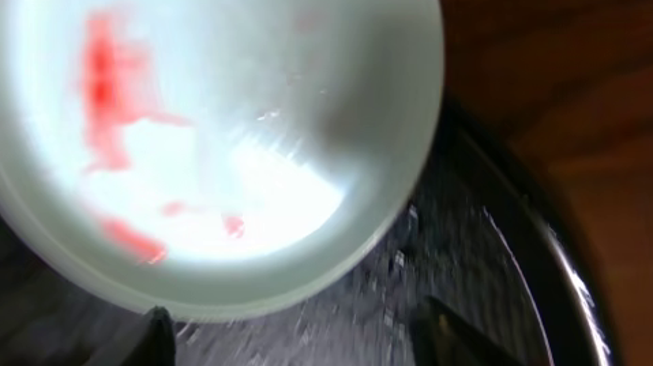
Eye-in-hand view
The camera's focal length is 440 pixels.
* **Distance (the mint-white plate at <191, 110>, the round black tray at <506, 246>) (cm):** 13.4
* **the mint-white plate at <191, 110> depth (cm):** 17.7
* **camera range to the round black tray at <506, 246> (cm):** 17.3
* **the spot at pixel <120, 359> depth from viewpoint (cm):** 6.7
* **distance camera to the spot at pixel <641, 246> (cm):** 17.2
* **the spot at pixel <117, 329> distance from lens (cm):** 19.6
